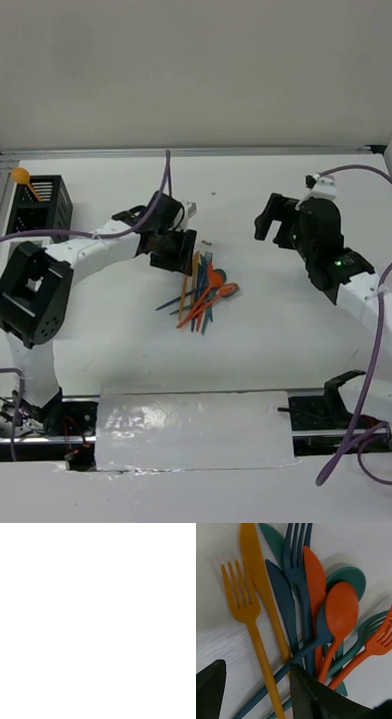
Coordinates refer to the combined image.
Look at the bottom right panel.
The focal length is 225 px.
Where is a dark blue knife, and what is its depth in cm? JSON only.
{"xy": [282, 598], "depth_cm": 17.6}
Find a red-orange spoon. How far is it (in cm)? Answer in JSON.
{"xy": [341, 610], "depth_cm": 17.0}
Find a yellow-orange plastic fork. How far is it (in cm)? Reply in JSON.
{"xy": [244, 610], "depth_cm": 17.2}
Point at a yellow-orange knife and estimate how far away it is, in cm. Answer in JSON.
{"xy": [254, 564], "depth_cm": 16.1}
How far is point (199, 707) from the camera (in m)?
0.096
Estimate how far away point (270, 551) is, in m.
0.162
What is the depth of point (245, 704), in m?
0.211
